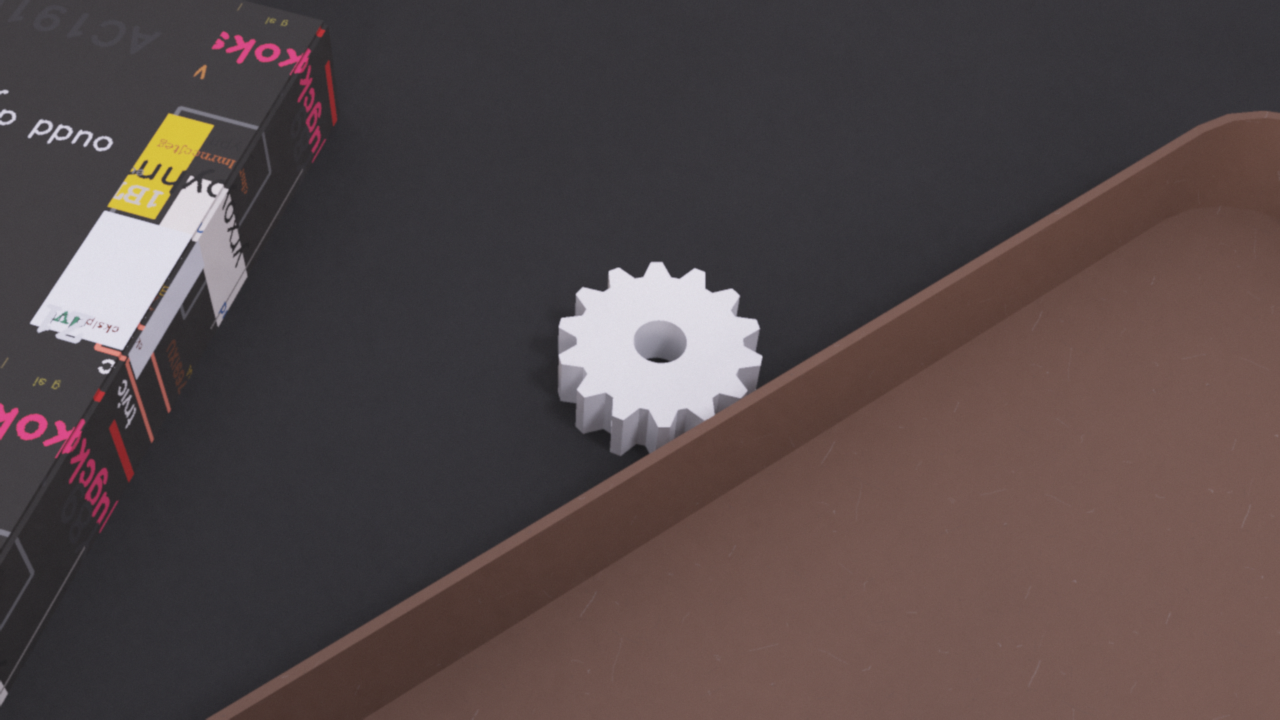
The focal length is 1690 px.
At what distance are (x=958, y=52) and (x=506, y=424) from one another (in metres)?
0.153

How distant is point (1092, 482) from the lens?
0.333m

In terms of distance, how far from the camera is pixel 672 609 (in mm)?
312

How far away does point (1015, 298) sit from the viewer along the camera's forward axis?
35.2 cm

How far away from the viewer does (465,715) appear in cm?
29.8

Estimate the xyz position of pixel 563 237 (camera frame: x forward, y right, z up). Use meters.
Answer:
(0.368, -0.017, 0.027)

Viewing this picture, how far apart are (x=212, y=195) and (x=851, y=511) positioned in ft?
0.459

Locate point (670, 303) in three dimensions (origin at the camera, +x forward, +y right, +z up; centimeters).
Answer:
(34.2, 0.6, 1.1)

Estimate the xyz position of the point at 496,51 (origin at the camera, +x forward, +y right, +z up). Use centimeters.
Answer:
(40.1, -3.4, 7.3)

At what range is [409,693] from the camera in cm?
29.9

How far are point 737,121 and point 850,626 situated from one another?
132 millimetres

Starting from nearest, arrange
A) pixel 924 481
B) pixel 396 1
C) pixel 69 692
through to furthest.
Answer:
1. pixel 69 692
2. pixel 924 481
3. pixel 396 1

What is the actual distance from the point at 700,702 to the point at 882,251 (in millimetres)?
117

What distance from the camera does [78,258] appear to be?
1.054ft

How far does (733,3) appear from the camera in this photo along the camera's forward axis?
41.5 cm

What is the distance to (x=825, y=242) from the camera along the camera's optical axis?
1.216 feet

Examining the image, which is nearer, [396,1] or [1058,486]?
[1058,486]

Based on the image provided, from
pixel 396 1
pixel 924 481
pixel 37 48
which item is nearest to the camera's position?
pixel 924 481

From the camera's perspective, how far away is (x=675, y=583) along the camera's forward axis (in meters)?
0.315

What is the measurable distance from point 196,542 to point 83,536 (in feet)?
0.067

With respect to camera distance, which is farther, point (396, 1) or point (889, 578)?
point (396, 1)

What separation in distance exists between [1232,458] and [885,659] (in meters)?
0.087

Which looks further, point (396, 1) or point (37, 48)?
point (396, 1)
